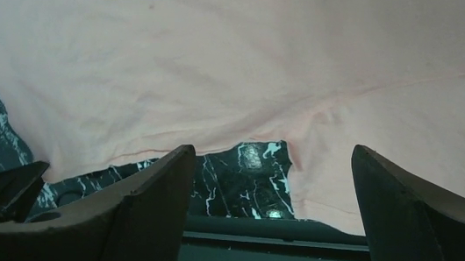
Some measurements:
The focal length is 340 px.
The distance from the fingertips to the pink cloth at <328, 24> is 12cm.
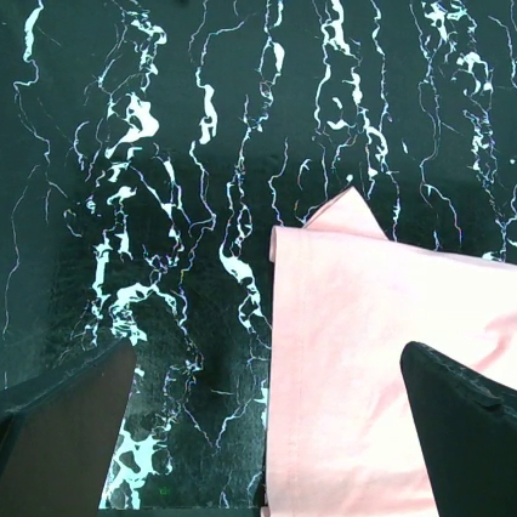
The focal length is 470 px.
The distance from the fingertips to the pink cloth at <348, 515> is 24cm.
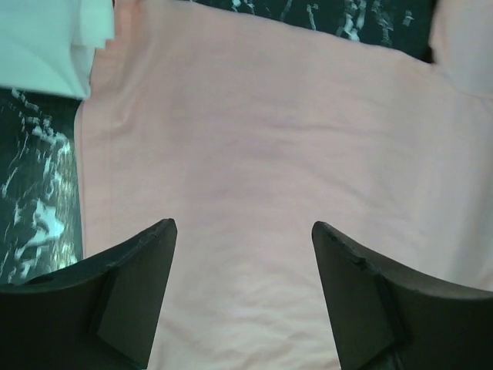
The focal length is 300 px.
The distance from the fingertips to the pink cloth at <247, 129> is 19cm.
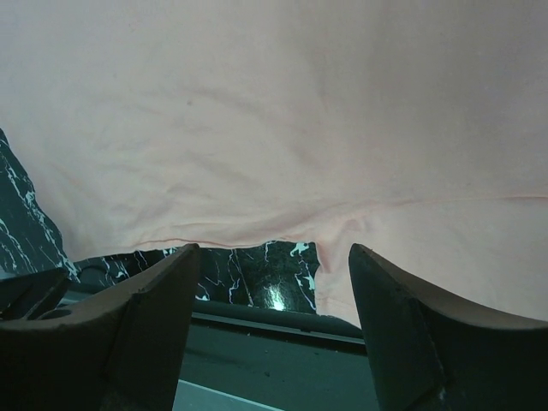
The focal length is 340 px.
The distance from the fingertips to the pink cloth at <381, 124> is 13cm.
